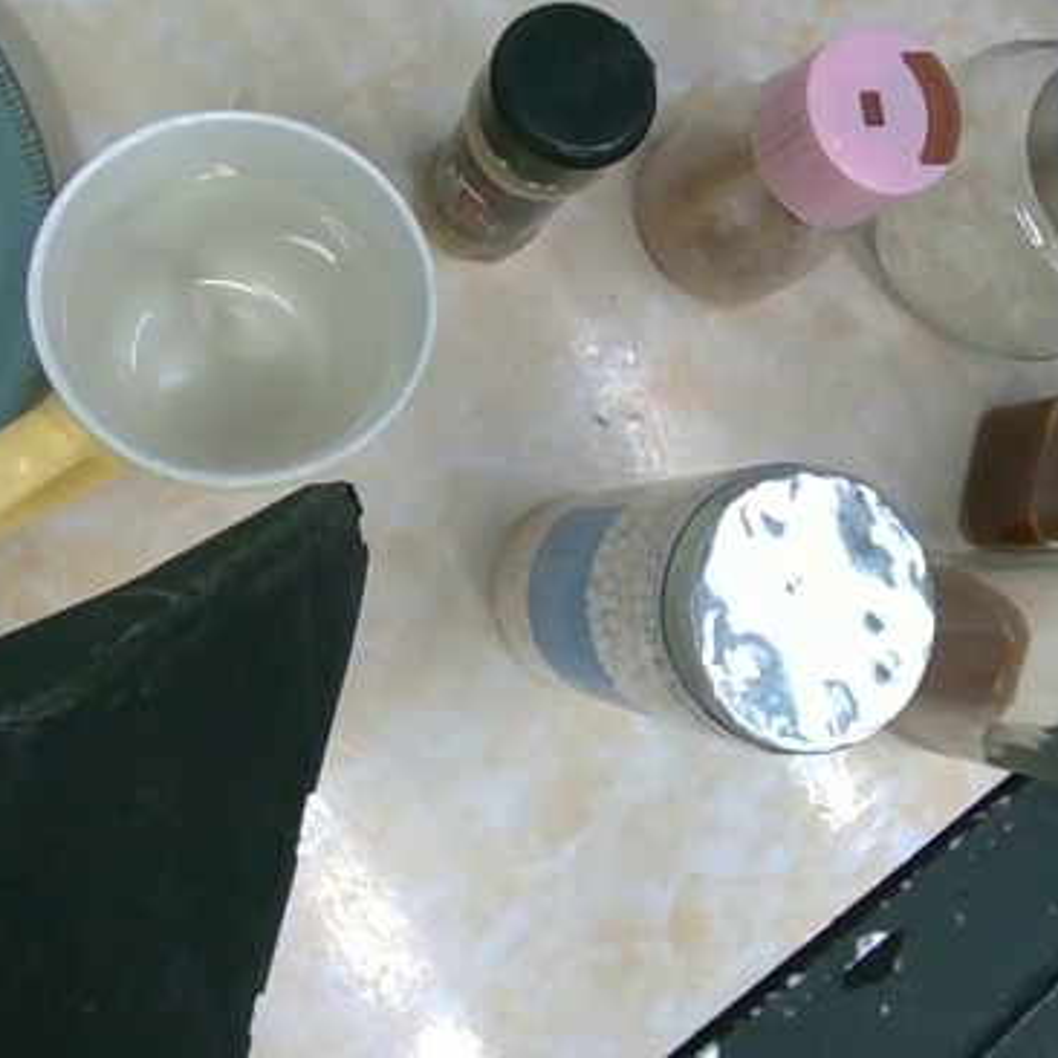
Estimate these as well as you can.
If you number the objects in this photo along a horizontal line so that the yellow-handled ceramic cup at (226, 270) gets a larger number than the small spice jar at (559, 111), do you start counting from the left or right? Right
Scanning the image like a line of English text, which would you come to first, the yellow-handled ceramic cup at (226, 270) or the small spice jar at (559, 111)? The yellow-handled ceramic cup
